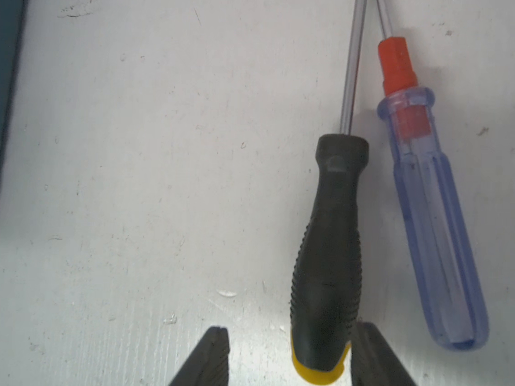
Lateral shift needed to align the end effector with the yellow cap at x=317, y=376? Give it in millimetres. It's 13 millimetres to the right.
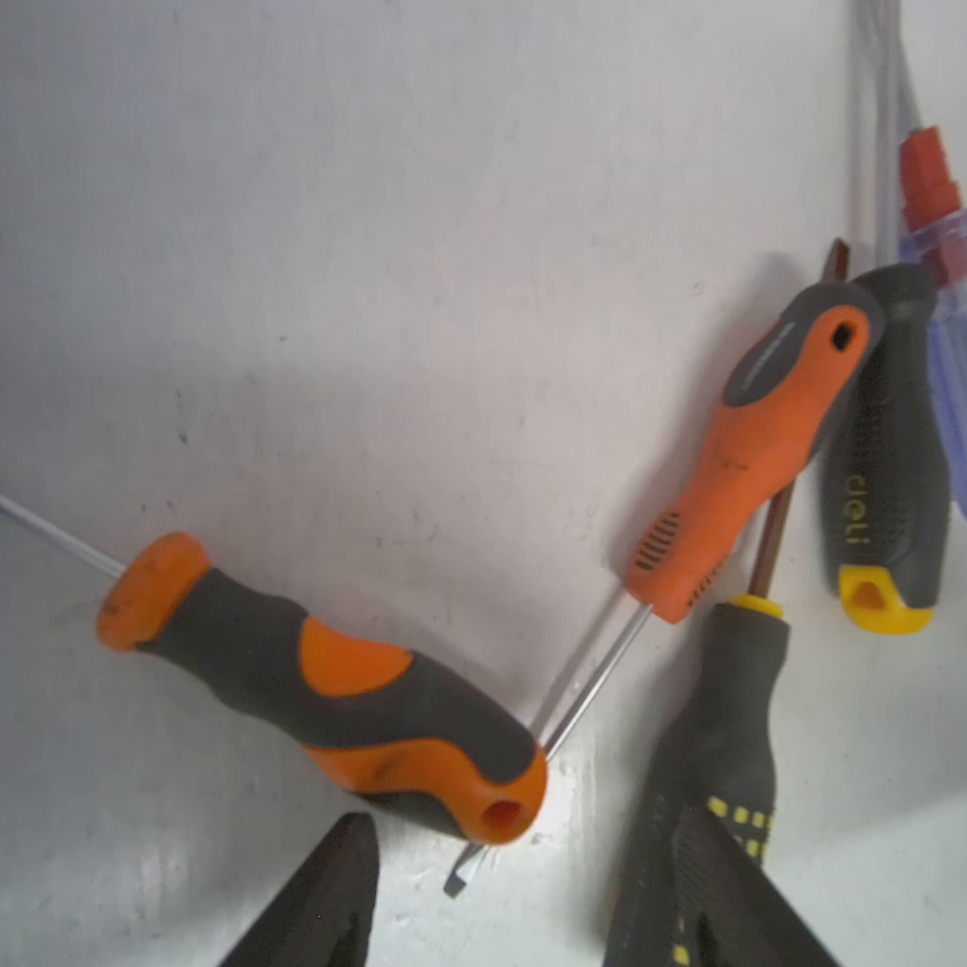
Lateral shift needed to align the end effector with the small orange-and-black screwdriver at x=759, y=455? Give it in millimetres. It's 60 millimetres to the right.
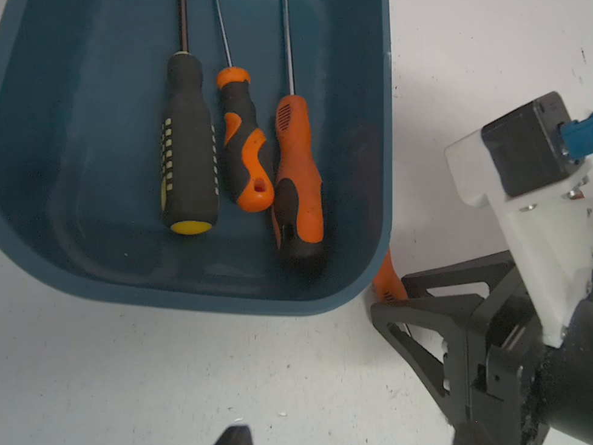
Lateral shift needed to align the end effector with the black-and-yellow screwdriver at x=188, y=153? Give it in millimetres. It's 71 millimetres to the left.
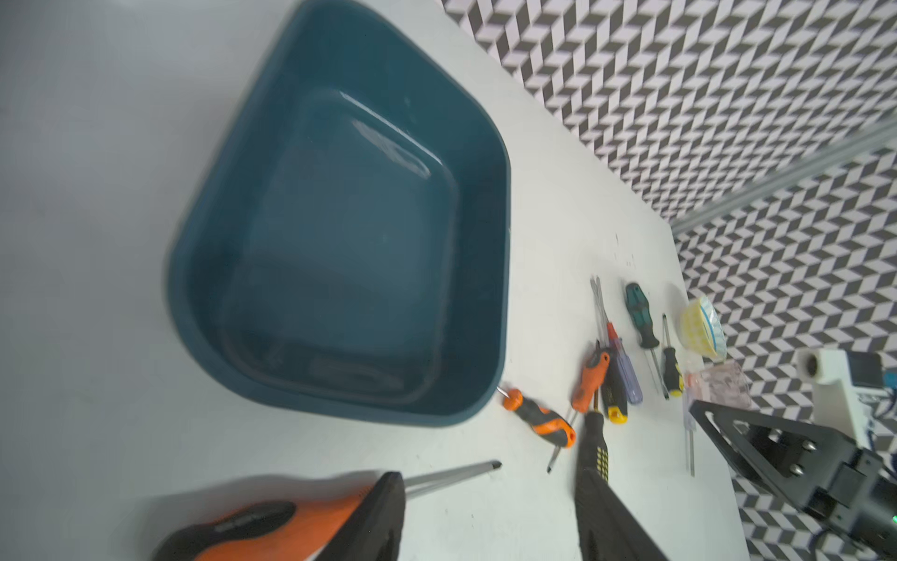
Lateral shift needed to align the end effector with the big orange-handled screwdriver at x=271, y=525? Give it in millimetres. It's 98 millimetres to the left.
